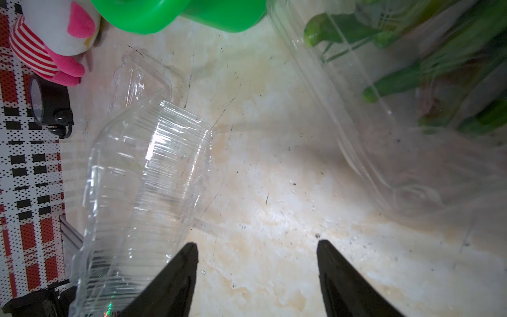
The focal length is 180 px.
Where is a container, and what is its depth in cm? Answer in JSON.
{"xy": [141, 17], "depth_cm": 9.2}
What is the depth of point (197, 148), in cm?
21.7
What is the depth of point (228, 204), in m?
0.20
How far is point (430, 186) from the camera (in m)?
0.12
